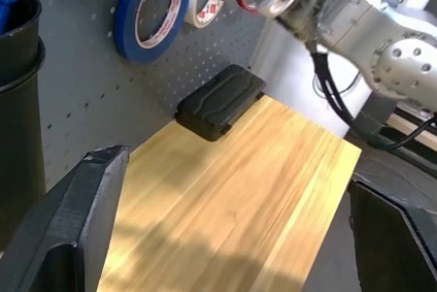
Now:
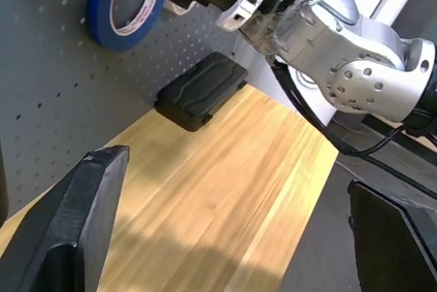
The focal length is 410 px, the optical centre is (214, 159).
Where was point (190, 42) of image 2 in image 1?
[208, 55]
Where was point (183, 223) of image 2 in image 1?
[205, 230]
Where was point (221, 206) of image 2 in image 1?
[241, 214]
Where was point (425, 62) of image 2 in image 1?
moved
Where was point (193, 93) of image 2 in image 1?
[212, 104]
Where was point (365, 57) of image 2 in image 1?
moved
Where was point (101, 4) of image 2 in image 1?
[127, 18]
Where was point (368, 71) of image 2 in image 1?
moved
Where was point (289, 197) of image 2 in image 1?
[308, 205]
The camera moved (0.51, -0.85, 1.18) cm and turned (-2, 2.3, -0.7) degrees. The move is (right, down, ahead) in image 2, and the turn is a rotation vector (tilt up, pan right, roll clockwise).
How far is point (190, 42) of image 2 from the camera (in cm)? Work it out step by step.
Match in image 1: (208, 55)
Lens distortion: small
Without the rotation = (208, 55) rotated by (2, -2.3, 0.7) degrees = (193, 39)
Shift in x = 193 − 190 = 3 px, too small to triangulate
Depth ≈ 59.6 cm
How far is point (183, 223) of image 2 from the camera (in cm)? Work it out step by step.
Match in image 1: (205, 230)
Lens distortion: small
Without the rotation = (205, 230) rotated by (2, -2.3, 0.7) degrees = (188, 215)
Shift in y = 215 − 223 = -8 px, too small to triangulate
Depth ≈ 50.9 cm
